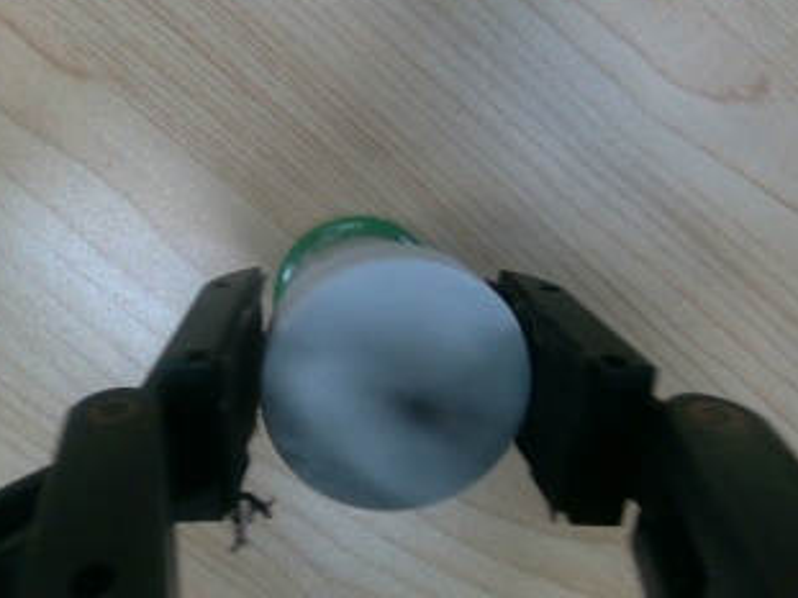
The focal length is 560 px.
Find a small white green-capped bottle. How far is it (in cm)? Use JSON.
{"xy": [396, 373], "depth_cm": 8.1}
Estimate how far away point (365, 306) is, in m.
0.079
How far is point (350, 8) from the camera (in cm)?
11.6
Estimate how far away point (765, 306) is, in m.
0.139
